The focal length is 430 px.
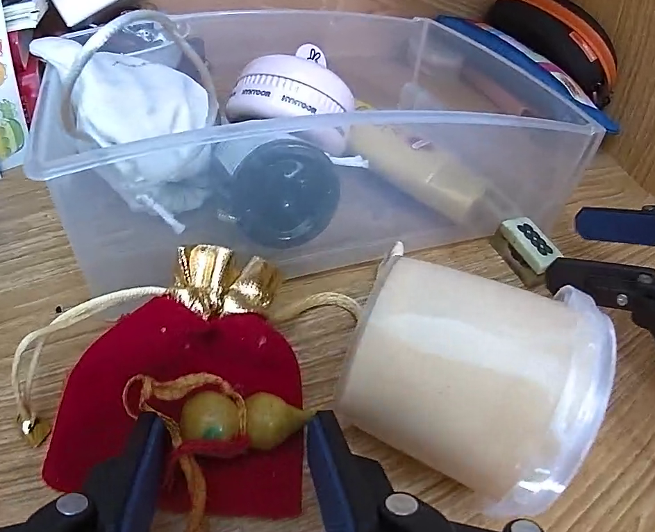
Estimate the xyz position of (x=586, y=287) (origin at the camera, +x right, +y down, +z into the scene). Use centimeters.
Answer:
(11.2, 0.6, 15.8)

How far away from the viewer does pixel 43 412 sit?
4.45 inches

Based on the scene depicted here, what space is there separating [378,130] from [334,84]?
0.233 ft

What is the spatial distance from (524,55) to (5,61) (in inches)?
16.32

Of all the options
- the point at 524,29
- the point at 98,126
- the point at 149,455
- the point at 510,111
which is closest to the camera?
the point at 149,455

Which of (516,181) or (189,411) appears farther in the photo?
(516,181)

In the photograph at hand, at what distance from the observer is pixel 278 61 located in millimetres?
184

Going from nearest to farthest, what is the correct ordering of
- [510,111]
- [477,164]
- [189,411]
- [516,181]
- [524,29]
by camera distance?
[189,411], [477,164], [516,181], [510,111], [524,29]

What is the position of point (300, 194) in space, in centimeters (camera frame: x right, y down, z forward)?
(-0.9, -2.4, 14.1)

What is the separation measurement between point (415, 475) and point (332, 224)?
94mm

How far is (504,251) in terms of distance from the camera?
0.712 feet

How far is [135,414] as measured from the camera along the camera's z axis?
0.102 meters

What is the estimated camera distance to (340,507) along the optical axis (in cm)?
7.8

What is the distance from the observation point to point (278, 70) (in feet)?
0.595

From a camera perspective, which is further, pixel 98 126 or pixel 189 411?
pixel 98 126

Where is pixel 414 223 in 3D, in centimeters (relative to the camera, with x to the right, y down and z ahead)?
(3.8, -1.9, 18.4)

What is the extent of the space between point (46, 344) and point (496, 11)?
0.522 m

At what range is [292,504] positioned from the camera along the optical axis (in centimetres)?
11.0

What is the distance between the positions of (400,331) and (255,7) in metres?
0.345

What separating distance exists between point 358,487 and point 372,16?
0.286m

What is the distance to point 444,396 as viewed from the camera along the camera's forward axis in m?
0.095

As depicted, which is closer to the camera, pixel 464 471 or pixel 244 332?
pixel 464 471

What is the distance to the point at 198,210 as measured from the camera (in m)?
0.126
